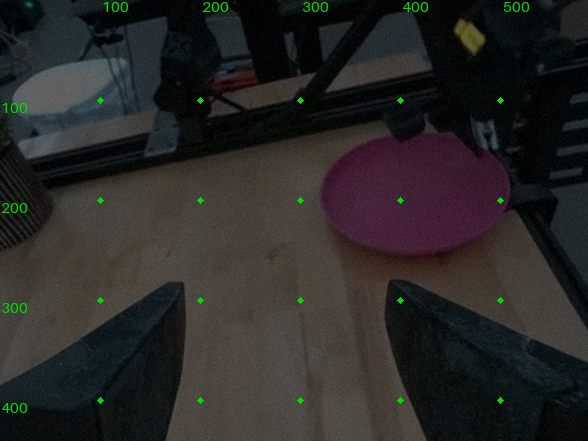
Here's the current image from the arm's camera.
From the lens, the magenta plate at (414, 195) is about 55.5 centimetres away.
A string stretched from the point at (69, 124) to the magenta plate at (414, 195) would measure 134.1 centimetres.
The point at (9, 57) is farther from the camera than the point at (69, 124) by 239.4 centimetres.
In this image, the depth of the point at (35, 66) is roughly 348.9 centimetres.
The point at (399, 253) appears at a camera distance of 48.4 centimetres.
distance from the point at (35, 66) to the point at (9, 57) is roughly 67.9 centimetres
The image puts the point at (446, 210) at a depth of 53.0 centimetres.
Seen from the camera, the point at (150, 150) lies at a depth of 70.5 centimetres.
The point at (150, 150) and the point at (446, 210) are 43.8 centimetres apart.
